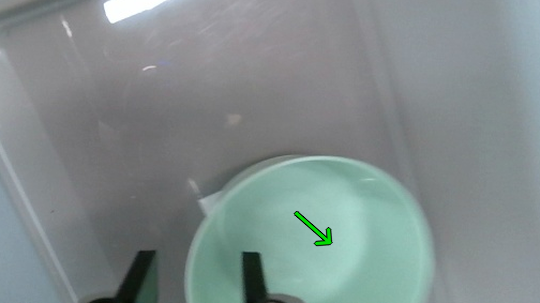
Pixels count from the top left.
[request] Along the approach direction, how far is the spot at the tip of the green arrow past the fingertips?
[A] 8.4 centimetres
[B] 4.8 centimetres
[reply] [A]
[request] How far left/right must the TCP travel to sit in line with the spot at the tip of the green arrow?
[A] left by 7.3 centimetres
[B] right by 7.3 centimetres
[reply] [B]
